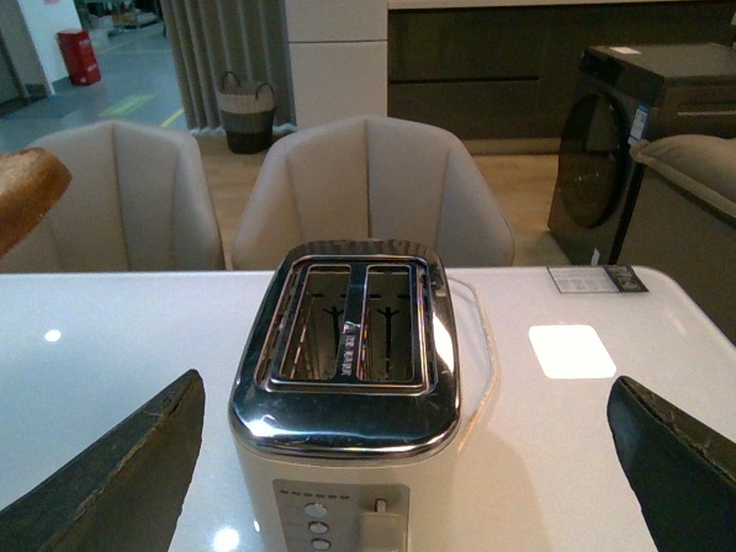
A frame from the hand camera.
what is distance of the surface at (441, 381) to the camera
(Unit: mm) 318 mm or so.
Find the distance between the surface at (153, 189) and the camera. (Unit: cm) Its depth is about 92.4 cm.
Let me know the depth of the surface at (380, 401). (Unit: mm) The surface at (380, 401) sits about 303 mm away.
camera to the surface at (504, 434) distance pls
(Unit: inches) I'd estimate 20.3 in.
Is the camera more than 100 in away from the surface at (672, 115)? No.
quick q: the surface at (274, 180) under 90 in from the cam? Yes.
